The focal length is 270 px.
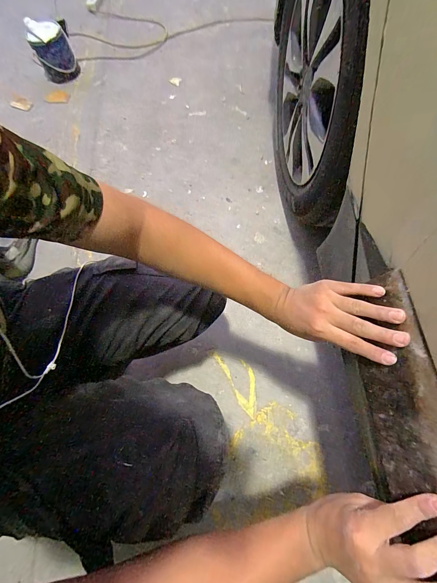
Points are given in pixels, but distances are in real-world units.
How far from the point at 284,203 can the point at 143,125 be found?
668mm

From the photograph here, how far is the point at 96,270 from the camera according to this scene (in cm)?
49.4

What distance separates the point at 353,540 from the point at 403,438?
0.366 ft

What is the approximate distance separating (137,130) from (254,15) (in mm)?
780

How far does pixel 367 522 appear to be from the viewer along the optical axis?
274mm

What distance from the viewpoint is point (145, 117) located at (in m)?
1.096

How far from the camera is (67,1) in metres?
1.436

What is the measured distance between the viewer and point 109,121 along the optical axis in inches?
43.14

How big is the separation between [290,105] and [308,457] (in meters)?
0.945

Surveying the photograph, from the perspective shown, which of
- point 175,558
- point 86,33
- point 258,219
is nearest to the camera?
point 175,558

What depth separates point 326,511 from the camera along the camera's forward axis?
0.308 m

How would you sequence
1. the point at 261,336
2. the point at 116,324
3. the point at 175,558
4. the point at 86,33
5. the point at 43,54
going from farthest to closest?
the point at 86,33
the point at 43,54
the point at 261,336
the point at 116,324
the point at 175,558

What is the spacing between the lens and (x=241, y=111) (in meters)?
1.029

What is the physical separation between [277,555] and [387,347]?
10.25 inches

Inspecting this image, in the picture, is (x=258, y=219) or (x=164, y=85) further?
(x=164, y=85)

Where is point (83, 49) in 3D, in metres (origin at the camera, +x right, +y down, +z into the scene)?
(-0.666, -1.193, 1.350)

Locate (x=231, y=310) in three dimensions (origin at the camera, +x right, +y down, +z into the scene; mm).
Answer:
(36, 55, 777)

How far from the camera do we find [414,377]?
0.952 feet

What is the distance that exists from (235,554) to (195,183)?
95.2 cm

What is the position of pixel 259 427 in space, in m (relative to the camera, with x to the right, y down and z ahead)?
(0.101, 0.335, 0.674)

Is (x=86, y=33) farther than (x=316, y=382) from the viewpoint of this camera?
Yes

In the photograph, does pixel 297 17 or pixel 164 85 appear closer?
pixel 297 17

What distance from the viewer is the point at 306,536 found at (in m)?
0.311
